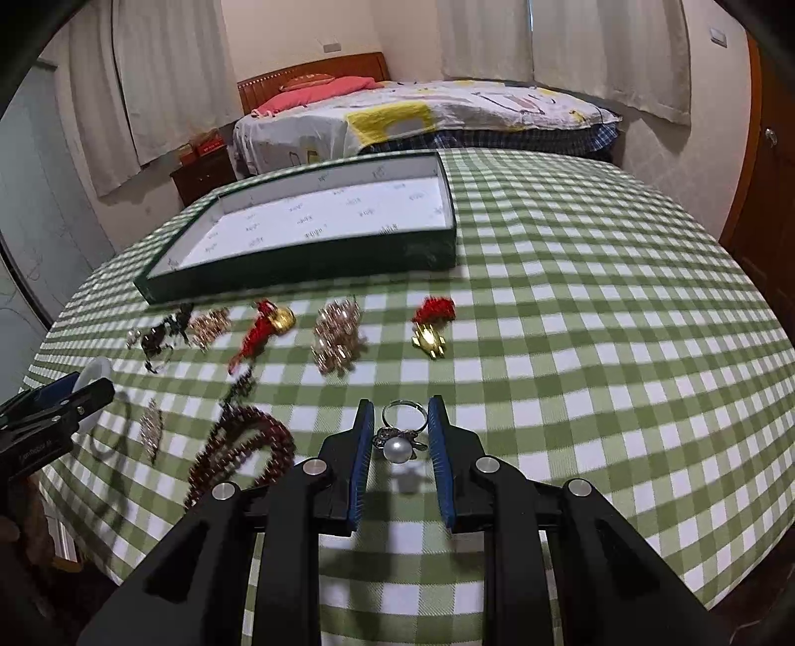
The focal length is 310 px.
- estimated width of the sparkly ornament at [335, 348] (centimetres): 2.5
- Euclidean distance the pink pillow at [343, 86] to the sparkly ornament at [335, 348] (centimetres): 233.8
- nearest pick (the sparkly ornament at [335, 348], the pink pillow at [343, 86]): sparkly ornament
